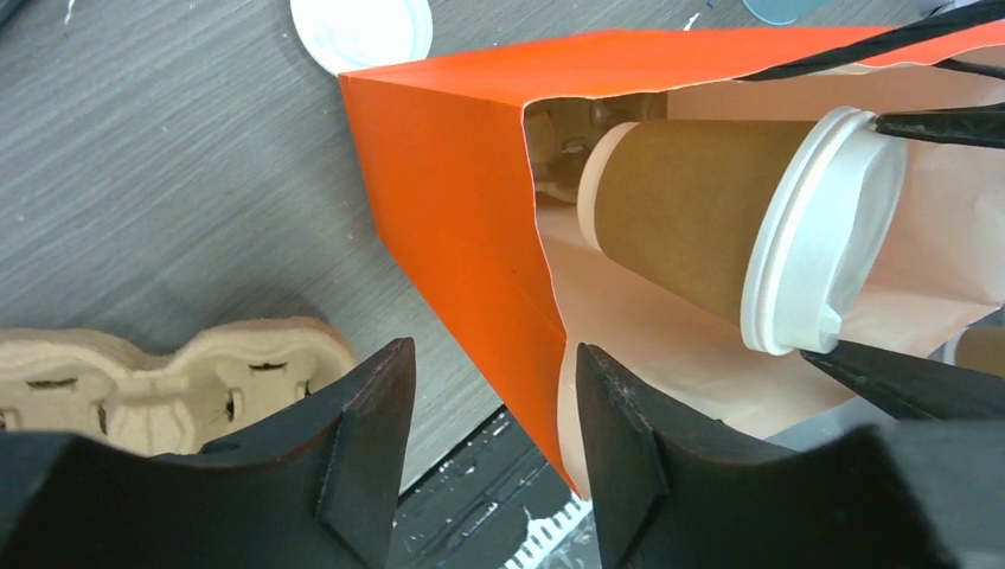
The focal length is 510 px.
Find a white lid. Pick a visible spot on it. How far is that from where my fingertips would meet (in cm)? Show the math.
Where the fingertips would meet: at (493, 349), depth: about 14.9 cm
White lid: at (360, 34), depth: about 34.3 cm
Ahead = object depth - fingertip depth = 34.3 - 14.9 = 19.4 cm
Right of the fingertips: about -9.3 cm
Down from the fingertips: about -18.8 cm
Straight-line distance = sqrt(ahead^2 + right^2 + down^2) = sqrt(19.4^2 + (-9.3)^2 + (-18.8)^2) = 28.6 cm
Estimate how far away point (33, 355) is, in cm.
24.0
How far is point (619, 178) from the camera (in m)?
0.210
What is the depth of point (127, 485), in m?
0.039
